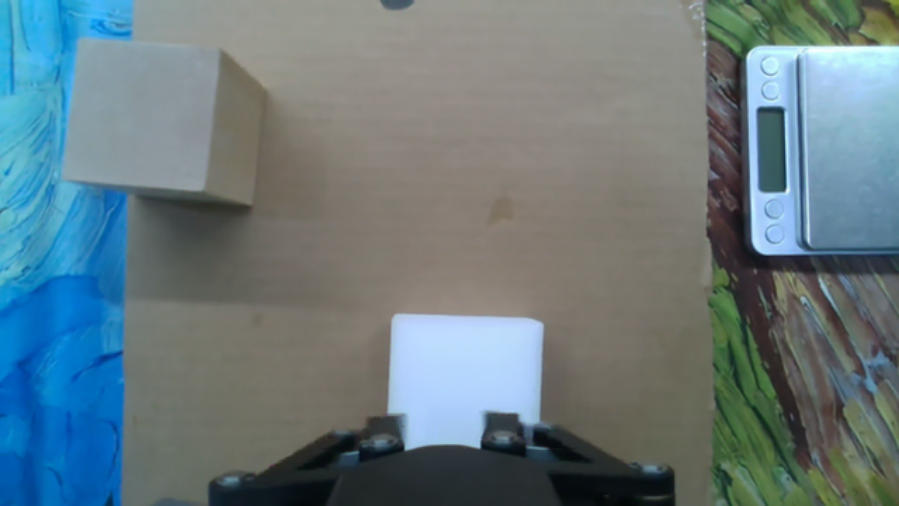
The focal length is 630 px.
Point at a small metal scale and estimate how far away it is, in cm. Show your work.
Position in the image: (819, 90)
Edges: (821, 47), (821, 253)
Span in pixels = 253 - 47 = 206 px
Physical span ~ 10.3 cm
Depth = focal length * physical span / span in pixels = 630 * 10.3 / 206 = 31.5 cm
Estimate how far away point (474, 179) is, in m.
0.32
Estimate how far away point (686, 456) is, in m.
0.32
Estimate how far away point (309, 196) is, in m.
0.31
